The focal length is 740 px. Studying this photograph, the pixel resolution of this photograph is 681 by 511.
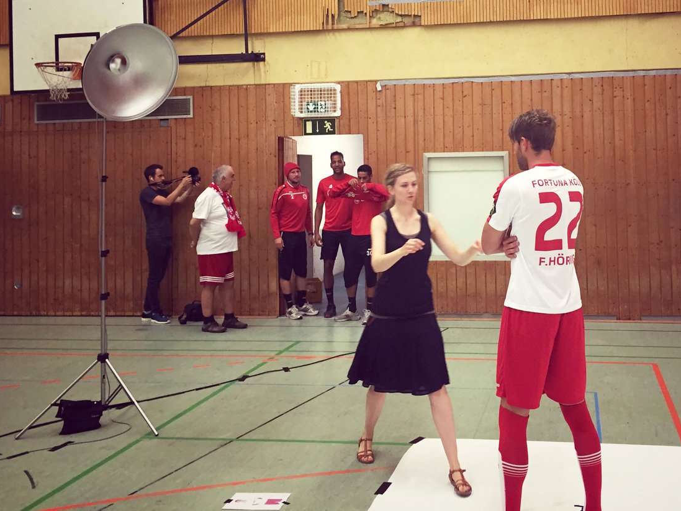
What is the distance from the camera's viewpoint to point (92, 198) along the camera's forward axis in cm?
1031

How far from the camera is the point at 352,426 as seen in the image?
494 cm

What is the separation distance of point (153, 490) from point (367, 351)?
133 cm

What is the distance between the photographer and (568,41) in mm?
9109

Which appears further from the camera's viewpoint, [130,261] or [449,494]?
[130,261]

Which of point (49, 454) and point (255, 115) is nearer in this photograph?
point (49, 454)

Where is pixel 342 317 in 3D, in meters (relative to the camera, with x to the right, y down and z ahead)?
(0.03, 0.78, 9.32)

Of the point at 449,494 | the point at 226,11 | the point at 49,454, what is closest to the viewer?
the point at 449,494

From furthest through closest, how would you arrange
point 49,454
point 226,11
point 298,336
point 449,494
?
point 226,11 → point 298,336 → point 49,454 → point 449,494

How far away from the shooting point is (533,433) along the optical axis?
15.3ft

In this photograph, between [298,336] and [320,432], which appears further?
[298,336]

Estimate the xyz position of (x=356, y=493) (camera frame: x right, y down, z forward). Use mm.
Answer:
(82, 1202, 3761)

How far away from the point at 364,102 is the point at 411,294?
6.09 m

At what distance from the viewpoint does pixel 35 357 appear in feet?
24.6

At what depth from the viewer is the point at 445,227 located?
9.57 metres

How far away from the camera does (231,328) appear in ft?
29.6

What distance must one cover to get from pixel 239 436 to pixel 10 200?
726cm

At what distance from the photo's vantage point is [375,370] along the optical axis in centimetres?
402

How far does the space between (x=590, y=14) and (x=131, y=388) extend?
684cm

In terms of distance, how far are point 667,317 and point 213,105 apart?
6.37 m

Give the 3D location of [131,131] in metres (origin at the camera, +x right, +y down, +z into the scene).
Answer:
(-2.84, -1.69, 10.14)

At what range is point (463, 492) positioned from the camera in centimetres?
367

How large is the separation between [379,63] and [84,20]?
381 cm
